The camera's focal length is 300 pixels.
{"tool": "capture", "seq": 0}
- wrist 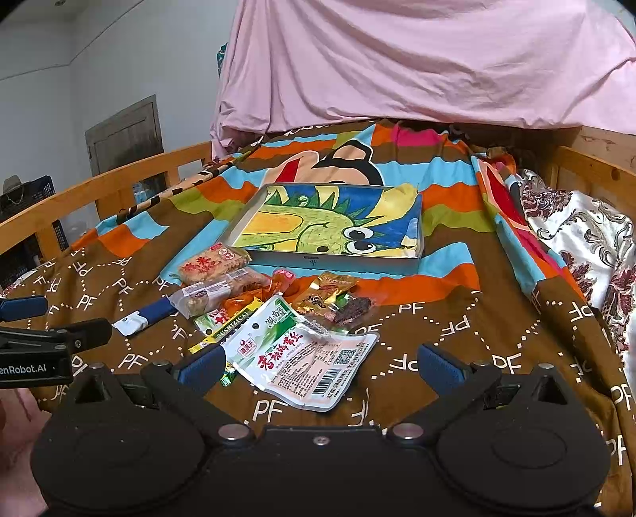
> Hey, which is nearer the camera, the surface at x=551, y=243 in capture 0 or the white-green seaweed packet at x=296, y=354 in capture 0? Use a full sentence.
Depth-wise, of the surface at x=551, y=243 in capture 0 and the white-green seaweed packet at x=296, y=354 in capture 0, the nearer is the white-green seaweed packet at x=296, y=354 in capture 0.
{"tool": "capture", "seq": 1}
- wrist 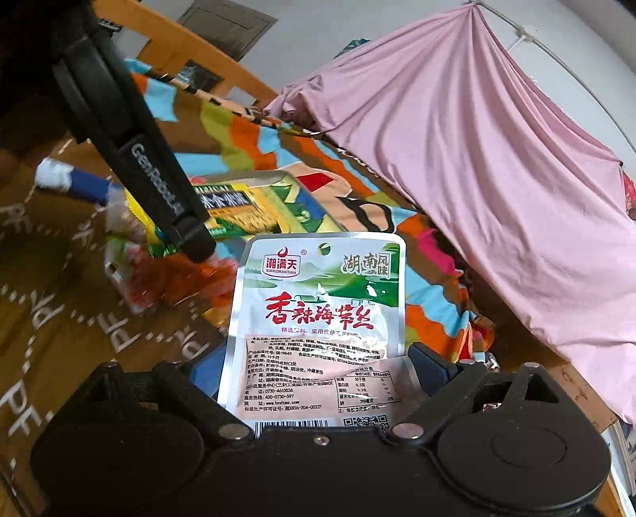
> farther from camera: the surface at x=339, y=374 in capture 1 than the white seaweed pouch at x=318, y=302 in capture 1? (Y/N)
N.
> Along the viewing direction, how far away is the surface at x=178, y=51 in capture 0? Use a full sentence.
Along the camera's viewing axis, the surface at x=178, y=51 in capture 0 is 43.4 inches out.
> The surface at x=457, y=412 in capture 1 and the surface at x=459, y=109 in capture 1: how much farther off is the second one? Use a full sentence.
The depth of the surface at x=459, y=109 in capture 1 exceeds that of the surface at x=457, y=412 in capture 1 by 28.7 inches.
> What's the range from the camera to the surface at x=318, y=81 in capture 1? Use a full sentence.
The camera sees the surface at x=318, y=81 in capture 1 at a depth of 33.4 inches.
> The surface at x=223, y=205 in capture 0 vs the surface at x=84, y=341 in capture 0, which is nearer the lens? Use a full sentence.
When the surface at x=223, y=205 in capture 0 and the surface at x=84, y=341 in capture 0 are compared by distance to the camera, the closer is the surface at x=84, y=341 in capture 0.
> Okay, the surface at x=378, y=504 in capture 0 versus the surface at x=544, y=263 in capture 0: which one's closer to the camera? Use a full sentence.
Of the surface at x=378, y=504 in capture 0 and the surface at x=544, y=263 in capture 0, the one in front from the camera's view is the surface at x=378, y=504 in capture 0.
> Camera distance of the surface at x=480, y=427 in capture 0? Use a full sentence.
Along the camera's viewing axis, the surface at x=480, y=427 in capture 0 is 2.0 inches out.
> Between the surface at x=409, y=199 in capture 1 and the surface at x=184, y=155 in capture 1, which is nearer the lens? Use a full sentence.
Between the surface at x=409, y=199 in capture 1 and the surface at x=184, y=155 in capture 1, the nearer to the camera turns out to be the surface at x=184, y=155 in capture 1.
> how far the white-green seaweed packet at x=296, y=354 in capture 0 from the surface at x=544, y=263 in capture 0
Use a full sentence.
The distance of the white-green seaweed packet at x=296, y=354 in capture 0 from the surface at x=544, y=263 in capture 0 is about 12.6 inches.
